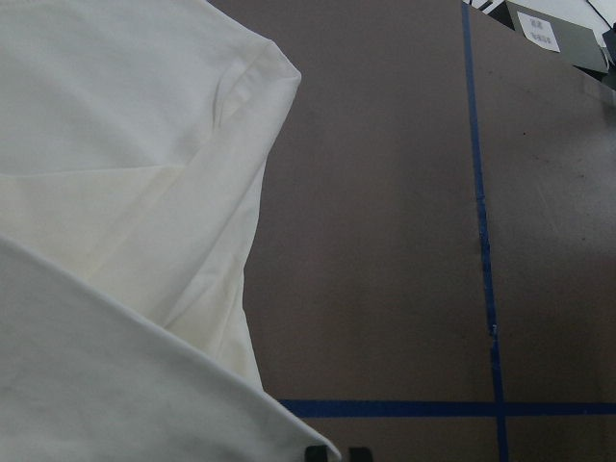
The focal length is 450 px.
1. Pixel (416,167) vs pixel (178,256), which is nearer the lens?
Pixel (178,256)
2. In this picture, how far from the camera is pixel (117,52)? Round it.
27 centimeters
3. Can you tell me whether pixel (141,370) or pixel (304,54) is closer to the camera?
Pixel (141,370)
